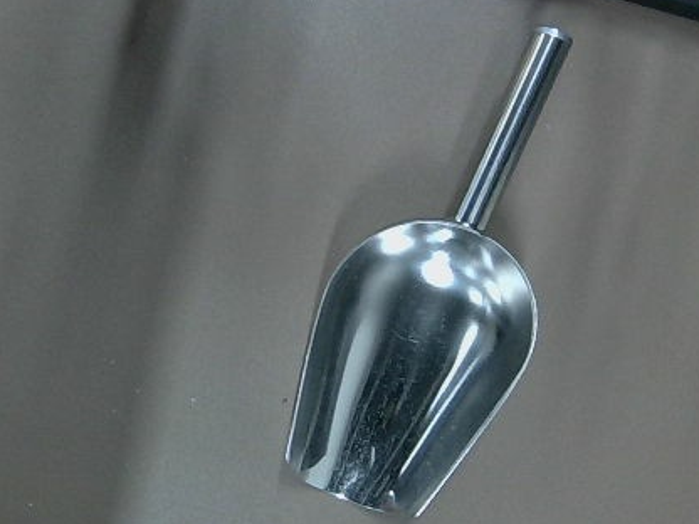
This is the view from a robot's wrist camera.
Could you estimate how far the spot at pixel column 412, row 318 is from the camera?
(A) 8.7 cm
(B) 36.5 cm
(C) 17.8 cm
B
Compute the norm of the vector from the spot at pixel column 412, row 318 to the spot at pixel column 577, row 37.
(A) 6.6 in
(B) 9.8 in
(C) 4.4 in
A
